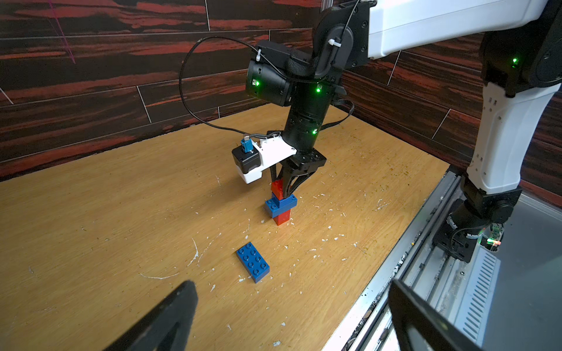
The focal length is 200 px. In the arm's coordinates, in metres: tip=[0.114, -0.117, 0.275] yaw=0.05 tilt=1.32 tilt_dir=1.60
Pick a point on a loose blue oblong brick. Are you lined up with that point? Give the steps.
Loose blue oblong brick: pixel (252, 266)
Where the gripper would land if lowered vertically: below the picture
Error right in the picture: about -0.042 m
Error up in the picture: about 0.129 m
Picture right, in the arm's axes = (cos(yaw), sin(yaw)) = (cos(0.05), sin(0.05)) = (0.999, 0.050)
Picture up, in the arm's axes = (-sin(yaw), cos(yaw)) = (-0.050, 0.999)
Move = error right * picture right + error up * picture up = -0.042 * (0.999, 0.050) + 0.129 * (-0.050, 0.999) = (-0.048, 0.127) m
Goal = tip + move = (0.114, -0.117) + (-0.048, 0.127) = (0.066, 0.010) m
Distance to move = sqrt((-0.048)^2 + 0.127^2) = 0.136 m
Lined up (within 0.02 m)? 0.136 >= 0.02, so no
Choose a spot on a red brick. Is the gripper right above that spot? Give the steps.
Red brick: pixel (282, 219)
Where the gripper would land if lowered vertically: below the picture
Error right in the picture: about 0.011 m
Error up in the picture: about 0.234 m
Picture right, in the arm's axes = (cos(yaw), sin(yaw)) = (cos(0.05), sin(0.05)) = (0.999, 0.050)
Picture up, in the arm's axes = (-sin(yaw), cos(yaw)) = (-0.050, 0.999)
Move = error right * picture right + error up * picture up = 0.011 * (0.999, 0.050) + 0.234 * (-0.050, 0.999) = (-0.001, 0.234) m
Goal = tip + move = (0.114, -0.117) + (-0.001, 0.234) = (0.113, 0.117) m
Distance to move = sqrt((-0.001)^2 + 0.234^2) = 0.234 m
Lined up (within 0.02 m)? 0.234 >= 0.02, so no
